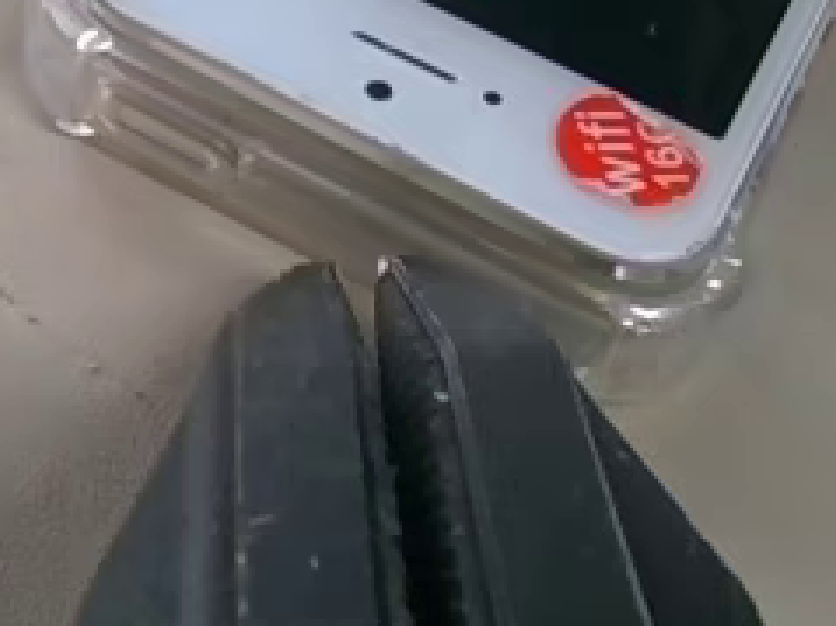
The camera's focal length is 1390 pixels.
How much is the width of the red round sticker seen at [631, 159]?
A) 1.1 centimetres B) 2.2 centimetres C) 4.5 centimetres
A
